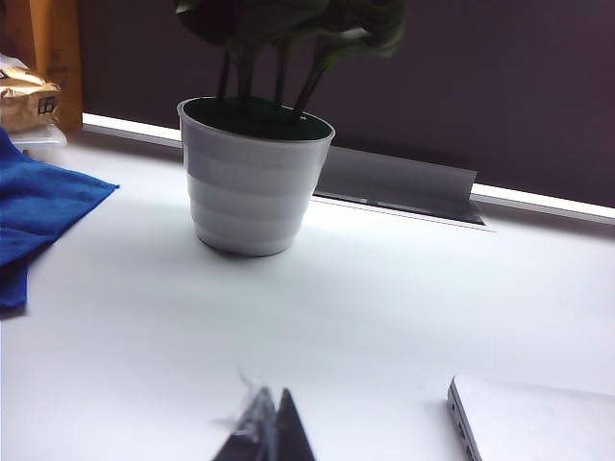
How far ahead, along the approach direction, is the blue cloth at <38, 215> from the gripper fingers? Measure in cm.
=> roughly 32.4 centimetres
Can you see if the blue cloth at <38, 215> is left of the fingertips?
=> yes
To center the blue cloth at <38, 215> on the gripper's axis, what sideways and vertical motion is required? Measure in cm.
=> left: 27.1 centimetres / down: 11.9 centimetres
